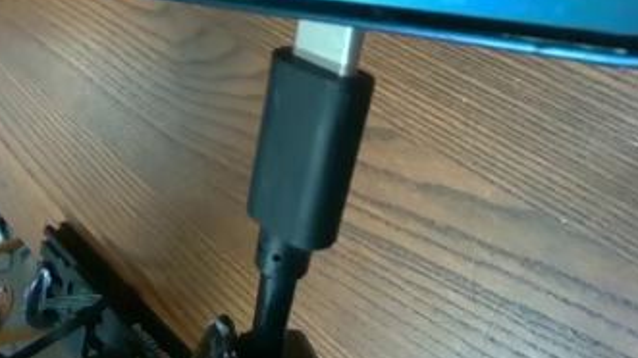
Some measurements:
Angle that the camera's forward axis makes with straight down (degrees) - 38°
